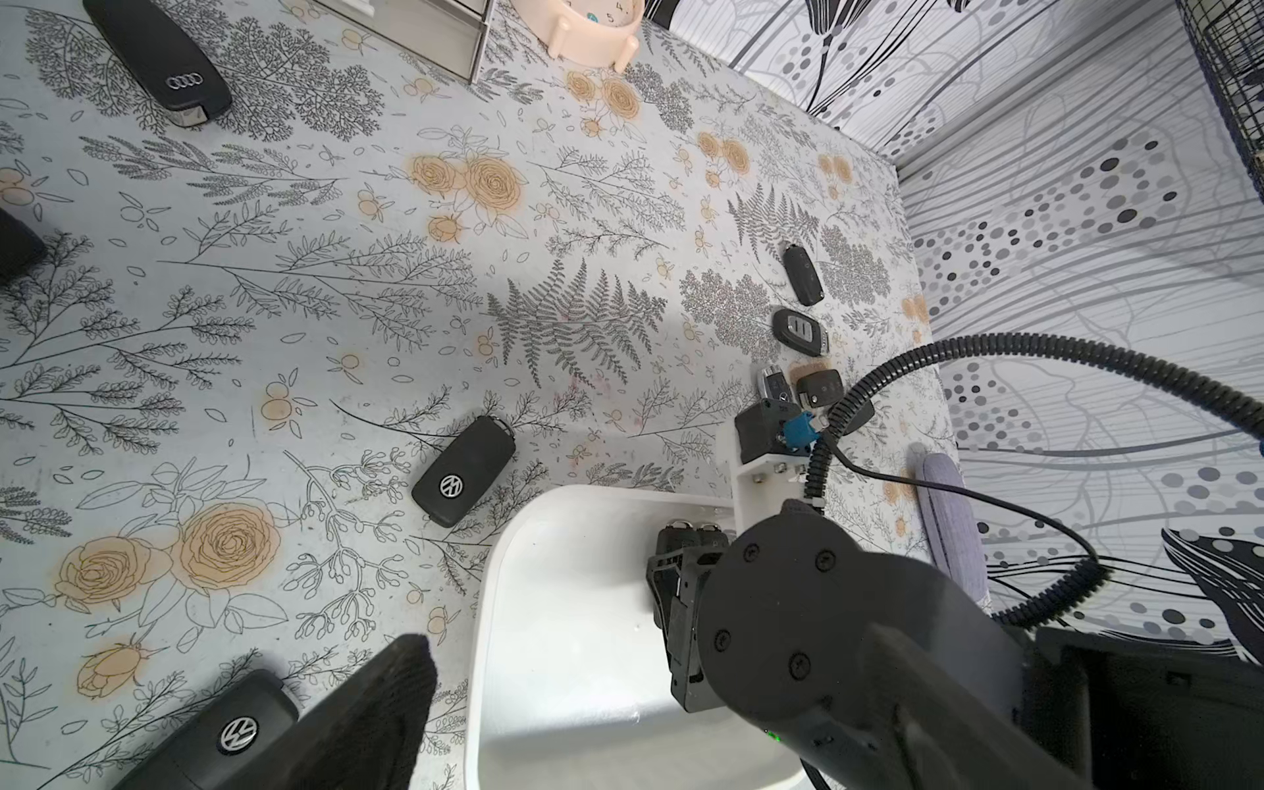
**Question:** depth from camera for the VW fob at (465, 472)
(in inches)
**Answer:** About 10.5 inches

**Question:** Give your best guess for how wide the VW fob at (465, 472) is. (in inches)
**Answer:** About 1.3 inches

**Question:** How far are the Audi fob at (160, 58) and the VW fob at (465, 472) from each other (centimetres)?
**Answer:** About 25.6 centimetres

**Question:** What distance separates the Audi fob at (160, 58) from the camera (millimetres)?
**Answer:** About 231 millimetres

